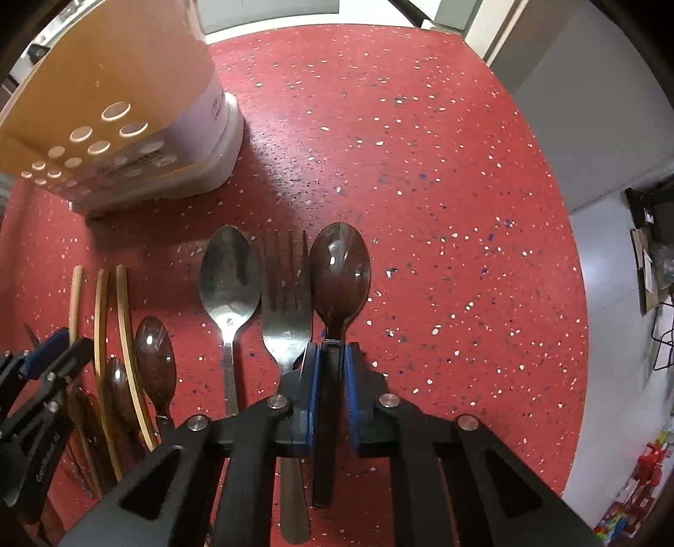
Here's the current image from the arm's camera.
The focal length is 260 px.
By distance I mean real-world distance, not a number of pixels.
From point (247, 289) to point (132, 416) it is 12.6 cm.
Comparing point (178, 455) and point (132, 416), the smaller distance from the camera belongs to point (178, 455).
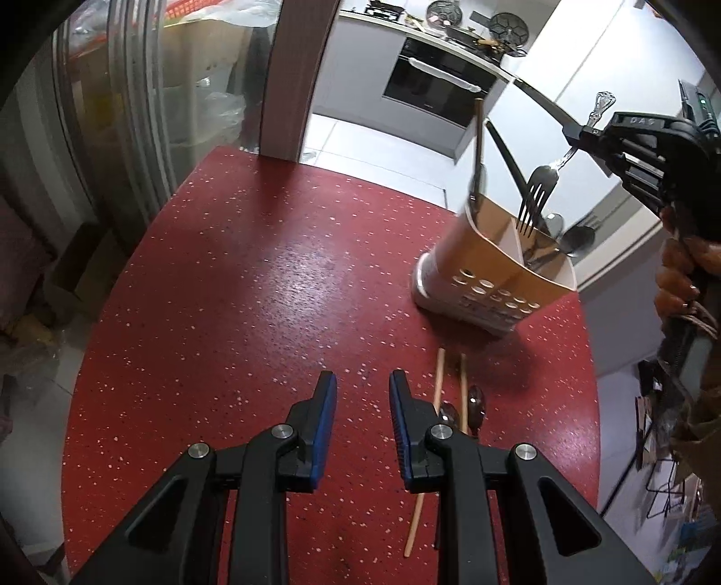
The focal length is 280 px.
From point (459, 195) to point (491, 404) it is 112.7 cm.
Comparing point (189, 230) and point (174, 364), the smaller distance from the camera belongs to point (174, 364).
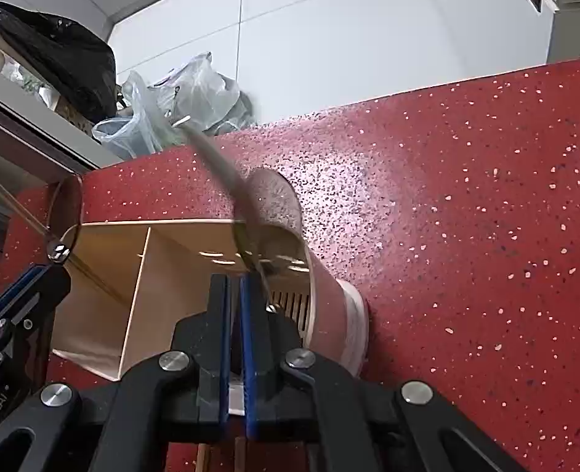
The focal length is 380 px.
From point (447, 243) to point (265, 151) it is 17.3 cm.
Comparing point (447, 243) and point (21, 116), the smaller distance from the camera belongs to point (447, 243).
